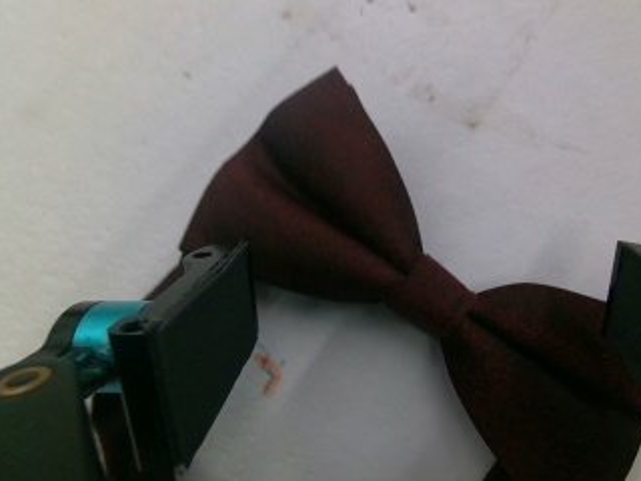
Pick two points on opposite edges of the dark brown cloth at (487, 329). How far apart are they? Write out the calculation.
Physical size ≈ 10.6 cm
Opposite edges: (243, 148), (640, 443)
Size in pixels = √((640 − 243)² + (443 − 148)²) = 495 px
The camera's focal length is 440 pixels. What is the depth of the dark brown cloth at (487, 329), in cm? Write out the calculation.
Distance = focal length × physical size / size in pixels = 440 × 10.6 / 495 = 9.4 cm
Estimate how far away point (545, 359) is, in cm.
9.1
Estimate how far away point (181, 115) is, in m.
0.130
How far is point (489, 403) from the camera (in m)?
0.090
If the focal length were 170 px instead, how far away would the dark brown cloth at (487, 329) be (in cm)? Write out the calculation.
Distance = focal length × physical size / size in pixels = 170 × 10.6 / 495 = 3.6 cm
